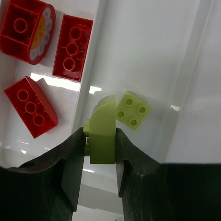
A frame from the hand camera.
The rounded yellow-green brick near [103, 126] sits 1.9cm from the gripper's fingertips.
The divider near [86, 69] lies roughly 7.0cm from the fingertips.
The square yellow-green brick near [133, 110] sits 5.7cm from the gripper's fingertips.
